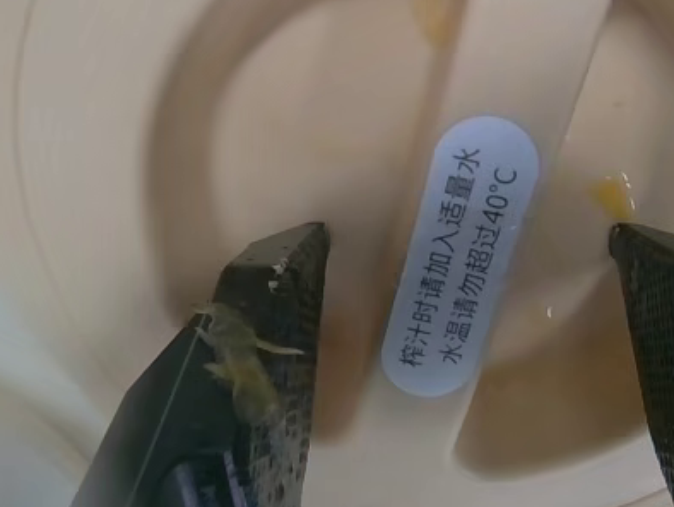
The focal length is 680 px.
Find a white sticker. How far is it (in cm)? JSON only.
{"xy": [484, 165], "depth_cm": 8.4}
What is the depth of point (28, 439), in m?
0.106
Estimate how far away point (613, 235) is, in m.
0.103
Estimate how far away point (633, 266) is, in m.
0.100
